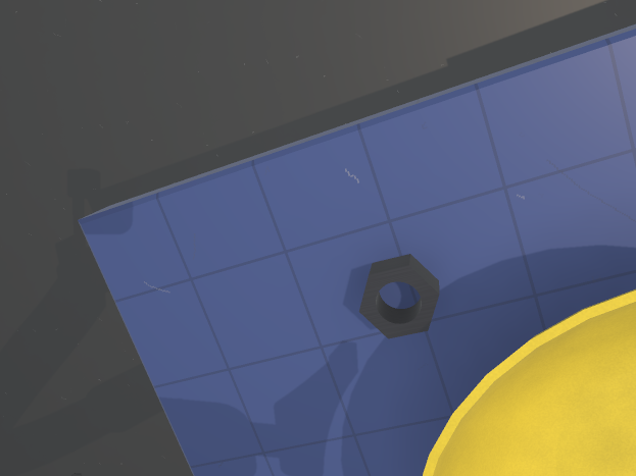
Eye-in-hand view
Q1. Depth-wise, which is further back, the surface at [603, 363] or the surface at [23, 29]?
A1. the surface at [23, 29]

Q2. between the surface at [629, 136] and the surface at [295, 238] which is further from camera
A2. the surface at [295, 238]

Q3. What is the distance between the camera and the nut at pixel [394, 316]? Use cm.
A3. roughly 21.8 cm

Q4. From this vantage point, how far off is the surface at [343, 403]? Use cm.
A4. roughly 24.2 cm

